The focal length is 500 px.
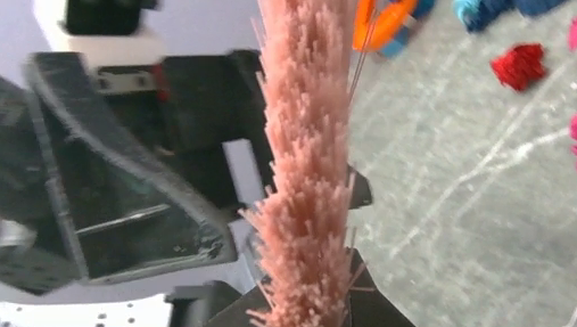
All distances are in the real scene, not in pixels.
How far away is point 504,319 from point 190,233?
0.250 m

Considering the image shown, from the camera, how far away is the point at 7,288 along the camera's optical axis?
372 millimetres

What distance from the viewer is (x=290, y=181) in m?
0.088

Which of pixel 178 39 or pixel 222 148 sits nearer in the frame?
pixel 222 148

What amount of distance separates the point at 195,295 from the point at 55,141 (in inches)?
12.21

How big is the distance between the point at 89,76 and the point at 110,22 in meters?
0.052

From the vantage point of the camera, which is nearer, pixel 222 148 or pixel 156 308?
pixel 222 148

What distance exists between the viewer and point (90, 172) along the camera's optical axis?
22.1cm

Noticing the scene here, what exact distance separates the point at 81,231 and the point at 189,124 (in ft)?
0.260

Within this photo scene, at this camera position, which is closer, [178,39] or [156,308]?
[156,308]

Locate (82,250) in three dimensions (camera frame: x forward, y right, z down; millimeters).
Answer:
(213, -85, 36)

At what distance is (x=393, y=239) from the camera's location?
482mm

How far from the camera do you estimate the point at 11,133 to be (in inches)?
11.20

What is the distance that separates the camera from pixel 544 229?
329 mm

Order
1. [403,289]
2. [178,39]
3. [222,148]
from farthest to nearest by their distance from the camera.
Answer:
[178,39] → [403,289] → [222,148]

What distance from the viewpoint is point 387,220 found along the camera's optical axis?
503 millimetres

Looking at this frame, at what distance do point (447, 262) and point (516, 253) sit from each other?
0.228ft

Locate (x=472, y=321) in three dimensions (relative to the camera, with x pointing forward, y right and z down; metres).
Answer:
(0.352, 0.139, 0.119)

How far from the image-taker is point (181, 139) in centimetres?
26.4

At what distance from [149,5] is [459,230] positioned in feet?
0.945

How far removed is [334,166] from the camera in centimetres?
8.9

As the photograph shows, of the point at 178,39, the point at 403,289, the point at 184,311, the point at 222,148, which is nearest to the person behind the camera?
the point at 222,148

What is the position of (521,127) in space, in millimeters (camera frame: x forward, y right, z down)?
(386, 190, -30)
